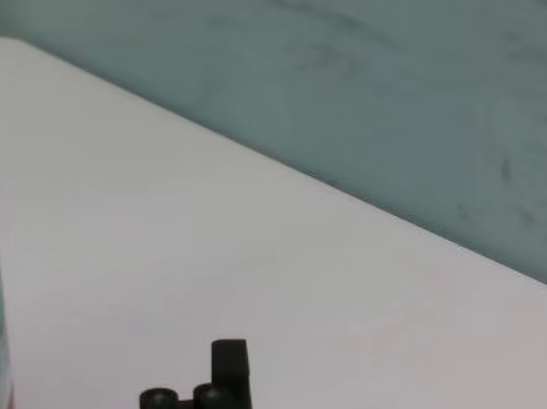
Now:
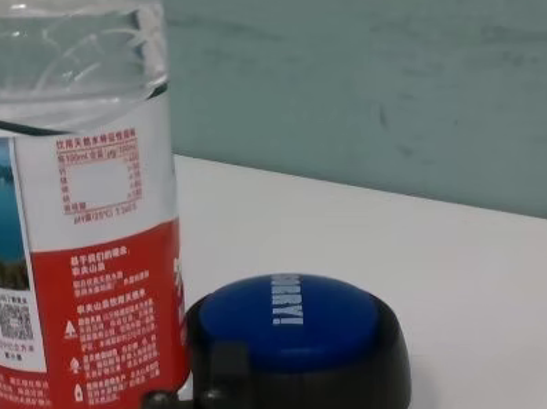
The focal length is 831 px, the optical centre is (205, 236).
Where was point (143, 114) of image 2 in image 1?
out of view
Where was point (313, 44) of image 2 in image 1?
[428, 60]
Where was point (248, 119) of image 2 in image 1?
[345, 134]
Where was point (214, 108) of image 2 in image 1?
[310, 113]
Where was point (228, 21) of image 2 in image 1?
[334, 14]
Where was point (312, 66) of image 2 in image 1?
[423, 87]
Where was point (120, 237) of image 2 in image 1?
out of view
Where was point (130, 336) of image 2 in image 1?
out of view
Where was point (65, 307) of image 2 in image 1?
out of view
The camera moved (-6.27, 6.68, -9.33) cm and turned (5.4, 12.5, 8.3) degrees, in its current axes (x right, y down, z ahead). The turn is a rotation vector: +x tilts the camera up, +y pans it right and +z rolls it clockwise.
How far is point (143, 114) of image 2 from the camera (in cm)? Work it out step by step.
Same point in image 1: out of view, so can't triangulate
Depth ≈ 21.8 cm
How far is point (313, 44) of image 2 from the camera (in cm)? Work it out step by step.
Same point in image 1: (428, 60)
Lens distortion: small
Corrected for the turn = (428, 60) rotated by (-5.4, -12.5, -8.3) degrees = (219, 129)
Disparity in x = 219 − 313 = -94 px
Pixels from centre = 219 − 205 = 14 px
Depth = (focal length × move right − pixels from centre × move ahead) ÷ disparity = (831 × (-6.27) − 14 × (-9.33)) ÷ (-94) = (-5210.37 − (-130.62)) ÷ (-94) = -5079.75 ÷ (-94) = 54.0 cm
